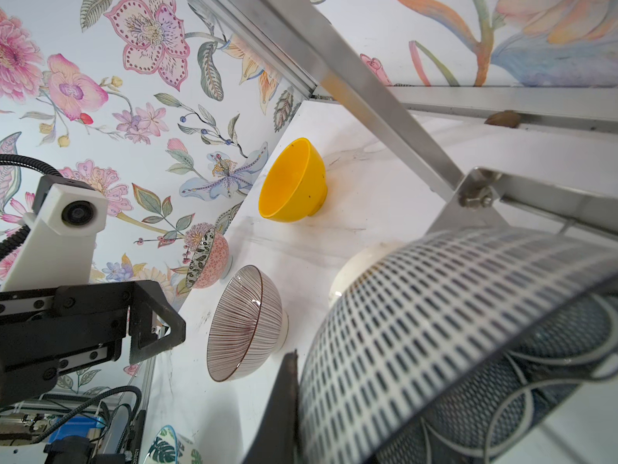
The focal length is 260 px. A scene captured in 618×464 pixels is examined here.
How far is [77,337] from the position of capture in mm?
209

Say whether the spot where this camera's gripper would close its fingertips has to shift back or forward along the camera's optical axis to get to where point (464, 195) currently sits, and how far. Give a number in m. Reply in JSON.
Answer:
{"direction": "forward", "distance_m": 0.034}

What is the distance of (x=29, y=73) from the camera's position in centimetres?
45.1

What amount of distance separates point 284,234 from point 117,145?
44.0 centimetres

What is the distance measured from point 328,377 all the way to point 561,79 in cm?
26.7

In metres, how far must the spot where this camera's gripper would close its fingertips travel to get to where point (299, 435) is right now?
0.04

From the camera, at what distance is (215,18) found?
50.3cm

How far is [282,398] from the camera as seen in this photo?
0.07m

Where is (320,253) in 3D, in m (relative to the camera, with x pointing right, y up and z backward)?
(0.012, -0.023, -0.313)

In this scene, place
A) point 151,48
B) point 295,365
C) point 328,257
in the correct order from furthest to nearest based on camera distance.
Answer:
1. point 151,48
2. point 328,257
3. point 295,365

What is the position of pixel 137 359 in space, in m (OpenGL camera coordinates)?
(-0.150, -0.103, -0.229)

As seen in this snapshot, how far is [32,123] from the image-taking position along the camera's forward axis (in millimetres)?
482

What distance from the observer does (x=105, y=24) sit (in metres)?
0.46

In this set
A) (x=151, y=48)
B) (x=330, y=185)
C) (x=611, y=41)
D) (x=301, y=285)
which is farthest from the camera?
(x=151, y=48)

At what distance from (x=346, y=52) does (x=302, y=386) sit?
0.10 meters

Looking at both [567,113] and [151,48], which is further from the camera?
[151,48]

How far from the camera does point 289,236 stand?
38.6cm

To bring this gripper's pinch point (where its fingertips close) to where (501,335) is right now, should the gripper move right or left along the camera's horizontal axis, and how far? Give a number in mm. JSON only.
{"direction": "right", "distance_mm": 33}

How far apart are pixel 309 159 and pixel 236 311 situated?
0.20 m

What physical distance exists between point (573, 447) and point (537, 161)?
0.14m

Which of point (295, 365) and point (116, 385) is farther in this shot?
point (116, 385)

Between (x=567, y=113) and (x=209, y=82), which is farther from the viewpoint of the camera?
(x=209, y=82)

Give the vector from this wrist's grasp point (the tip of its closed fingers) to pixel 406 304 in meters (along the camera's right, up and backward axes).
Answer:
(0.023, 0.032, 0.041)

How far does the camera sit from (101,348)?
9.00 inches

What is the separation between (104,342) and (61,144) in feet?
1.63

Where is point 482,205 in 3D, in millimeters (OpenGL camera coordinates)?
(89, 13, -133)

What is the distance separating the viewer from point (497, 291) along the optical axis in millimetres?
49
